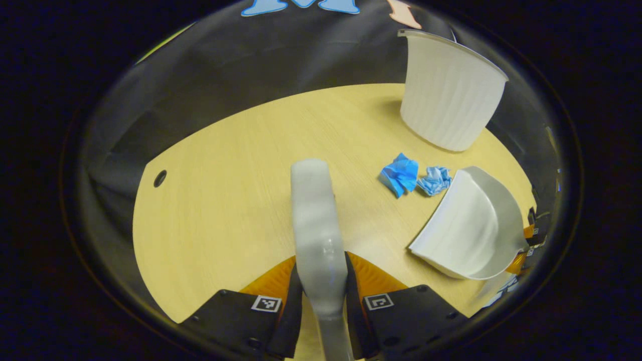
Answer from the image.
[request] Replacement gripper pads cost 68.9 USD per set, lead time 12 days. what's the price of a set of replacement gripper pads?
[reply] A set costs 68.9 USD.
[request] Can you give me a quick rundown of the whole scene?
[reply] A gripper holds a long pale grey object over a light wood-look table. On the right side are a white bin, a white scoop that looks like a dustpan, and two crumpled blue pieces. Dark fabric surrounds the table, with parts of some colored letters showing at the top.
[request] depth of point <454, 171>
Give it in centimeters.
[reply] 23.8
[request] Tell me the distance from the camera to point <245, 247>. Give it in centimeters.
[reply] 18.1
[request] Depth comparison between the point at <315, 220> and the wooden table at <225, 210>: which is farther?
[reply] wooden table
[request] Quick sanity check: point <334, 85> more than 20 cm out from the camera?
[reply] Yep.
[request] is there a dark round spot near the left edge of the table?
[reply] Yes, there is.
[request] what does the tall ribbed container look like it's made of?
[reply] White plastic
